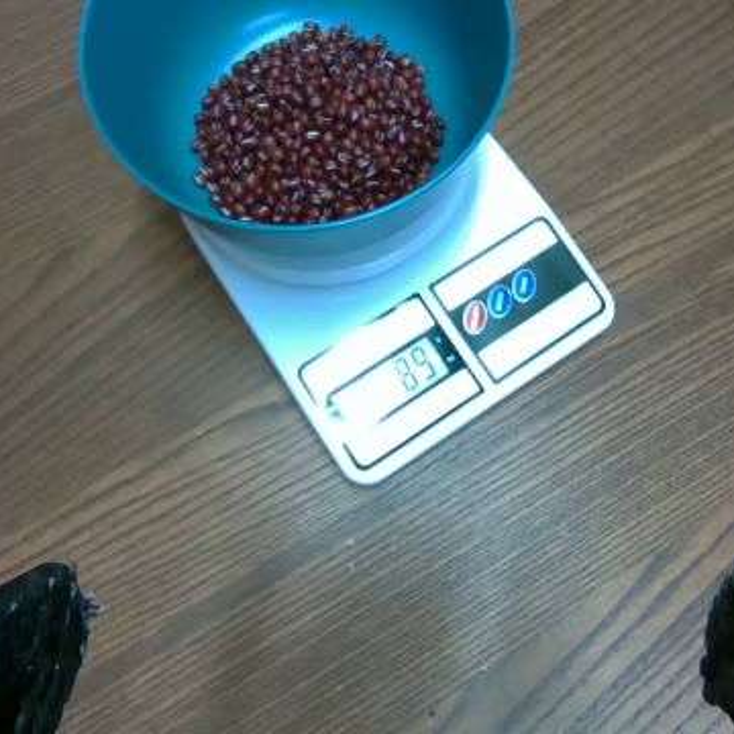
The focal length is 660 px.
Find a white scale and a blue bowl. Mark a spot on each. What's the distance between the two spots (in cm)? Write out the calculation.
White scale: at (408, 329), depth: about 31.1 cm
Blue bowl: at (158, 43), depth: about 28.9 cm
Difference in the image plane: about 16.6 cm
Depth difference = 31.1 - 28.9 = 2.2 cm
Distance = sqrt(difference in the image plane^2 + depth difference^2) = sqrt(16.6^2 + 2.2^2) = 16.7 cm
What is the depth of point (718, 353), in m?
0.330
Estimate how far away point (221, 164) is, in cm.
30.3
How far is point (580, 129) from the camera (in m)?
0.362
